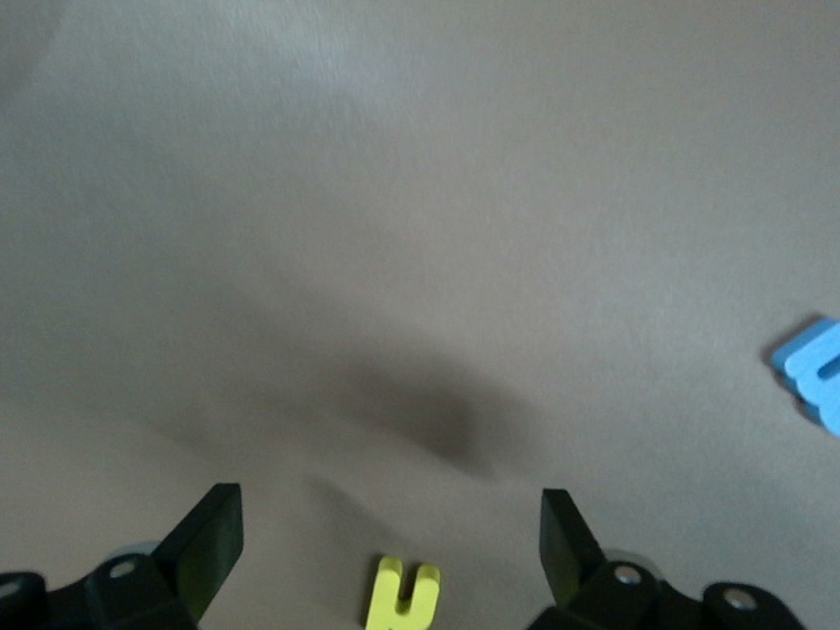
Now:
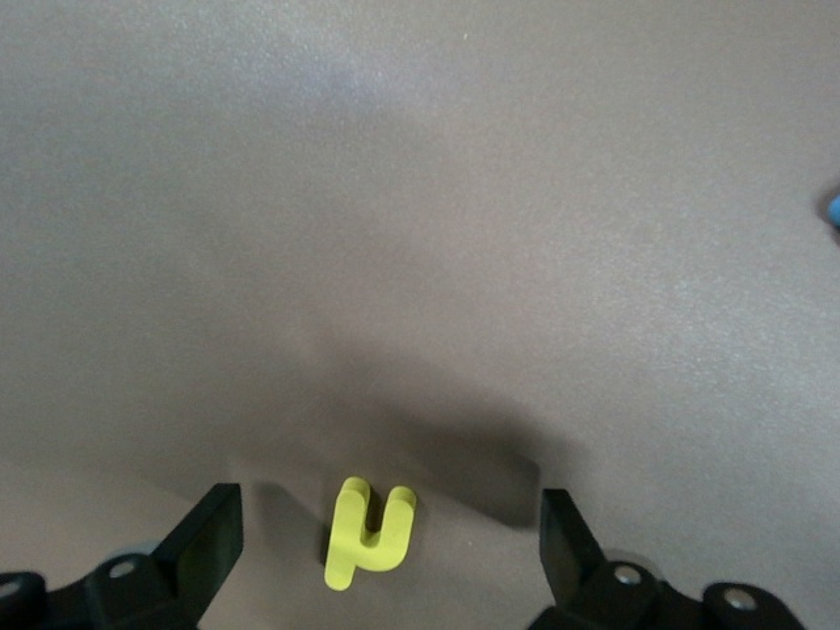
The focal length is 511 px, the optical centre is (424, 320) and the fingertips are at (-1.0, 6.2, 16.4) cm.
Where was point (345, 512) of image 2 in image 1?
[382, 588]
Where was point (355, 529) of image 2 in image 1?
[390, 601]
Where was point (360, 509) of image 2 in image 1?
[394, 585]
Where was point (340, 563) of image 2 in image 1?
[378, 626]
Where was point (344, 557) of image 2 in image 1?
[381, 622]
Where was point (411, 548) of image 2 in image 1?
[437, 616]
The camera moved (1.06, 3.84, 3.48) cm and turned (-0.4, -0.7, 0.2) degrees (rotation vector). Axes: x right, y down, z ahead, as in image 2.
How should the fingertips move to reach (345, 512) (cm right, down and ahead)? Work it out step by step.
Same point in image 1: (382, 588)
Lens distortion: small
Without the rotation = (382, 588) rotated by (0.4, 0.7, -0.2) degrees = (389, 583)
Disparity in y = 583 − 512 = 71 px
Pixels from centre = 583 − 320 = 263 px
Depth = (focal length × move down − pixels from centre × move ahead) / disparity = (511 × 3.84 − 263 × 3.48) / 71 = (1962.24 − 915.24) / 71 = 1047 / 71 = 14.7 cm
Right of the camera = (x − centre x) × depth / focal length = (345 − 424) × 14.7 / 511 = -2.3 cm
Down from the camera = (y − centre y) × depth / focal length = (512 − 320) × 14.7 / 511 = 5.5 cm
From the fingertips = (right, down, depth) − fingertips = (-2.3, 5.5, 14.7) − (-1.0, 6.2, 16.4) = (-1.3, -0.7, -1.7) cm
Would closing now pinch that exact spot? yes
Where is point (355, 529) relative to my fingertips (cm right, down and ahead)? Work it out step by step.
Same point in image 1: (390, 601)
Lens distortion: small
Without the rotation = (390, 601) rotated by (0.4, 0.7, -0.2) degrees = (397, 596)
Disparity in y = 596 − 529 = 67 px
Pixels from centre = 596 − 320 = 276 px
Depth = (focal length × move down − pixels from centre × move ahead) / disparity = (511 × 3.84 − 276 × 3.48) / 67 = (1962.24 − 960.48) / 67 = 1001.76 / 67 = 15.0 cm
Right of the camera = (x − centre x) × depth / focal length = (355 − 424) × 15.0 / 511 = -2.0 cm
Down from the camera = (y − centre y) × depth / focal length = (529 − 320) × 15.0 / 511 = 6.1 cm
From the fingertips = (right, down, depth) − fingertips = (-2.0, 6.1, 15.0) − (-1.0, 6.2, 16.4) = (-1.0, -0.1, -1.4) cm
Would closing now pinch that exact spot? yes
